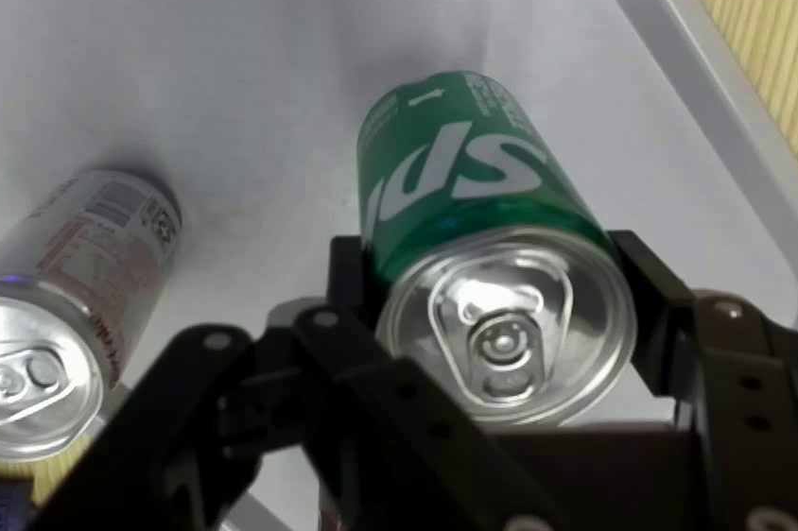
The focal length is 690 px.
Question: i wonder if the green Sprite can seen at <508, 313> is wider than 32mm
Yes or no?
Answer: Yes.

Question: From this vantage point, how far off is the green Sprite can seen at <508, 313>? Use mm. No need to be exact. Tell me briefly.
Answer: About 140mm.

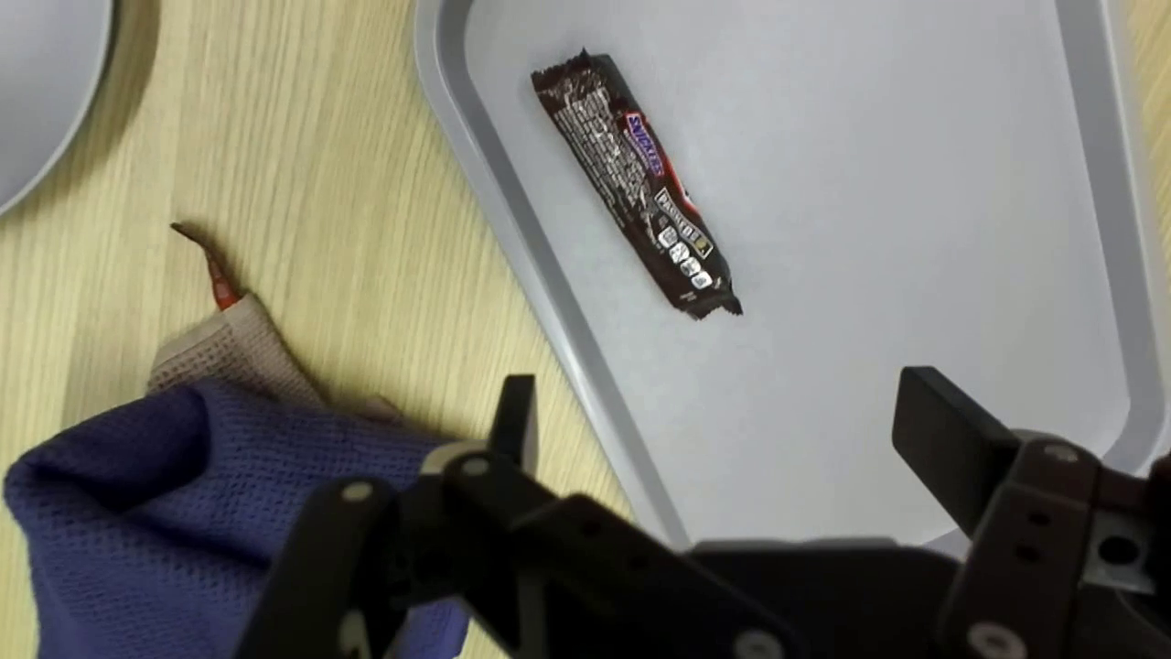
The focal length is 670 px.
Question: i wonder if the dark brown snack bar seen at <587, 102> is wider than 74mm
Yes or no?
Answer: No.

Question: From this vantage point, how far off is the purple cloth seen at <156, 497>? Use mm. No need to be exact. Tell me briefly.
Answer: About 277mm.

